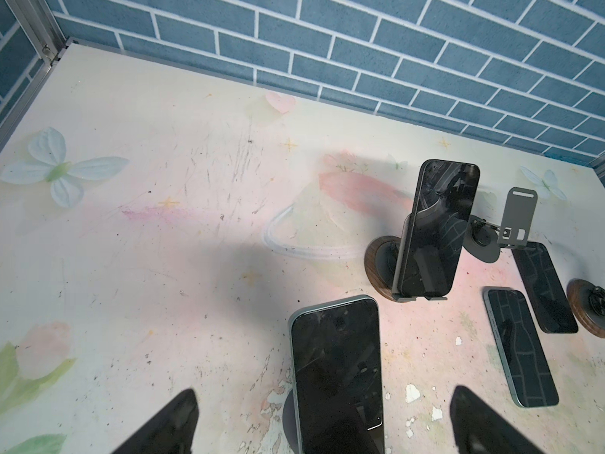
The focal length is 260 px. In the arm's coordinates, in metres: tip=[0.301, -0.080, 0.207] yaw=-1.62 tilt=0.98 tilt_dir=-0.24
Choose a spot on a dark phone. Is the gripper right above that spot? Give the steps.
Dark phone: pixel (336, 377)
Going straight down, the gripper lands at: (265, 398)
Gap right in the image: about 0.039 m
Gap up in the image: about 0.012 m
Image right, in the arm's axes = (cos(yaw), sin(yaw)) = (cos(-1.62), sin(-1.62)) = (-0.049, -0.999)
Image up, in the arm's axes = (-sin(yaw), cos(yaw)) = (0.999, -0.049)
Move = gap right * image right + gap up * image up = 0.039 * (-0.049, -0.999) + 0.012 * (0.999, -0.049) = (0.010, -0.040) m
Goal = tip + move = (0.301, -0.080) + (0.010, -0.040) = (0.311, -0.120) m
Distance to move = sqrt(0.010^2 + (-0.040)^2) = 0.041 m
Lined up (within 0.02 m)? 0.041 >= 0.02, so no
